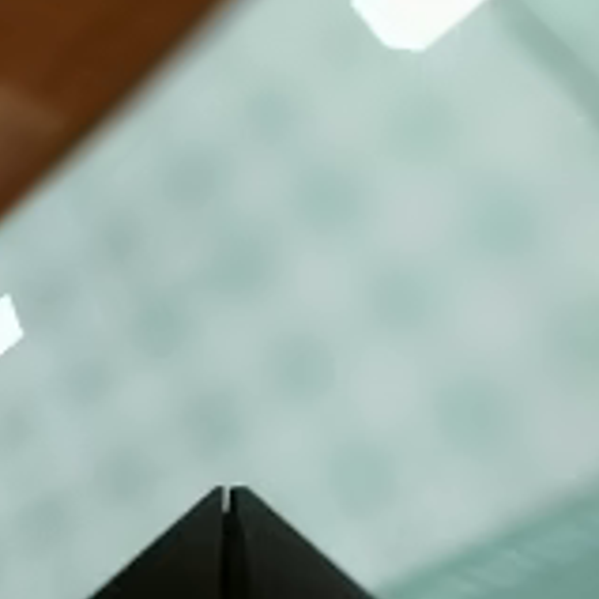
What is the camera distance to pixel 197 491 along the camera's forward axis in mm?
575

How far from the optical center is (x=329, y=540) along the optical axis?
531mm

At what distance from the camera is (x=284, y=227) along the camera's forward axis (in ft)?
1.966

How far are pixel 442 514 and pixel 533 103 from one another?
254mm

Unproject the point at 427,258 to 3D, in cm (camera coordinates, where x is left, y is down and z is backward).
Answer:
(-8.0, -2.6, -55.2)

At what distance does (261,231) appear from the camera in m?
0.605

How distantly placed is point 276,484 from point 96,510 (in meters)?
0.143

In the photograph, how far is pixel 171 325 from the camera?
0.617 metres

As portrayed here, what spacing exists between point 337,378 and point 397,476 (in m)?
0.073

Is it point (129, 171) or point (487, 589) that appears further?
point (129, 171)

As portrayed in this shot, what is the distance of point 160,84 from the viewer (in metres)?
0.661

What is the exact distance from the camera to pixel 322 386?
55.9 centimetres

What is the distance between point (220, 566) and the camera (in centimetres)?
15.4

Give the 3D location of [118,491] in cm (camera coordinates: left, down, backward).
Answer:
(12.8, 13.7, -59.9)

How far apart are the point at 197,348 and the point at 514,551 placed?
0.247 meters

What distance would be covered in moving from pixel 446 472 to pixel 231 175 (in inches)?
10.16

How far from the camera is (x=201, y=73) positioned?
64.8cm

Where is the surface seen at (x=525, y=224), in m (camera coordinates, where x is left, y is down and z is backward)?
(-0.134, -0.045, -0.534)

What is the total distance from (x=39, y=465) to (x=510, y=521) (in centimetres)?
34.3
